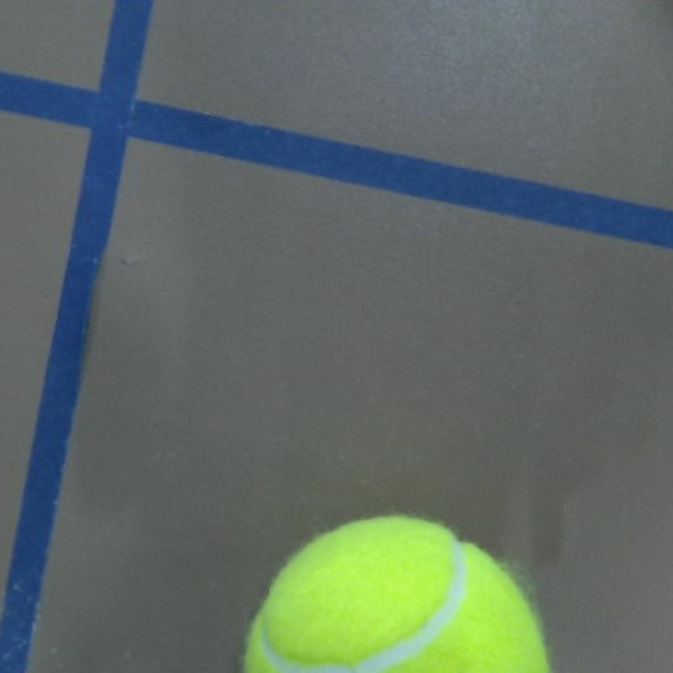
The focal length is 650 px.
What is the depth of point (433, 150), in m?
0.175
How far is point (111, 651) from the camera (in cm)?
18.5
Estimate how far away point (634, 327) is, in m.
0.178
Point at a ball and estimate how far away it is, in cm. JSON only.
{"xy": [384, 595], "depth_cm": 13.1}
